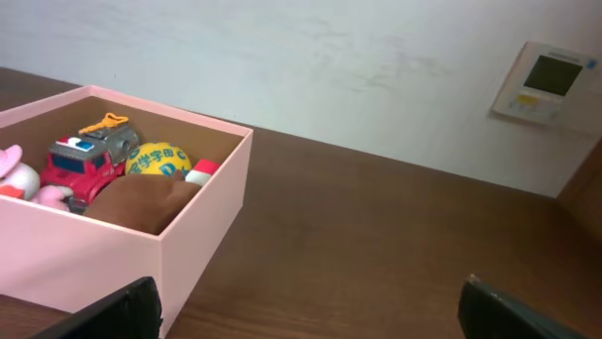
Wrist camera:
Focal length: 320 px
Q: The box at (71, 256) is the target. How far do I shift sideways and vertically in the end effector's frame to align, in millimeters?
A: 155 mm left, then 59 mm down
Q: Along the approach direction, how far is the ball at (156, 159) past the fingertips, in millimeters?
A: roughly 231 mm
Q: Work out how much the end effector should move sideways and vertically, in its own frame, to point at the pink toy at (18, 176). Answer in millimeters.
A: 218 mm left, then 26 mm down
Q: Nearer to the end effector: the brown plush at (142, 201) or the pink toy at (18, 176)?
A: the brown plush
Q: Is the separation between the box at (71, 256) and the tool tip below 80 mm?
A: no
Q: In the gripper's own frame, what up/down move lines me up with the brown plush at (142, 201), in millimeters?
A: 51 mm down
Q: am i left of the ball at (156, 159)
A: no
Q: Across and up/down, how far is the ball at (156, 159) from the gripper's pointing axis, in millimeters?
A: 161 mm left, then 47 mm down
